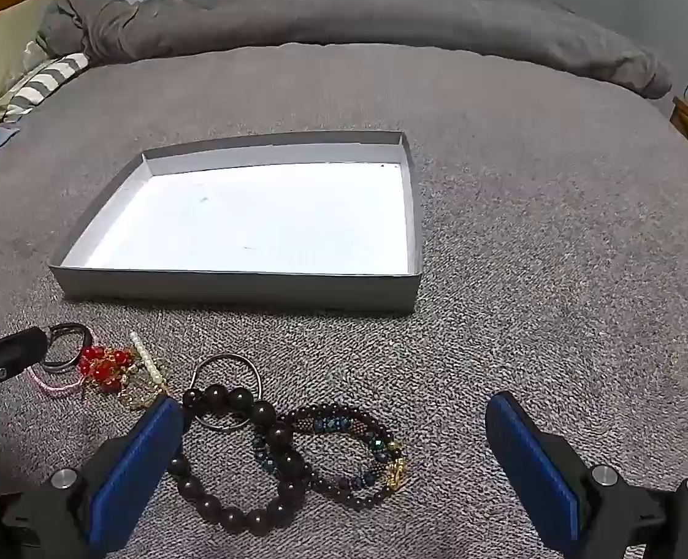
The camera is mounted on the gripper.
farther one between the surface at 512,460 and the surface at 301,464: the surface at 301,464
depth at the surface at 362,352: 22 centimetres
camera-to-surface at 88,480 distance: 6 centimetres
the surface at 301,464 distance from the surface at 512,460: 12 centimetres
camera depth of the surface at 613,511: 5 centimetres
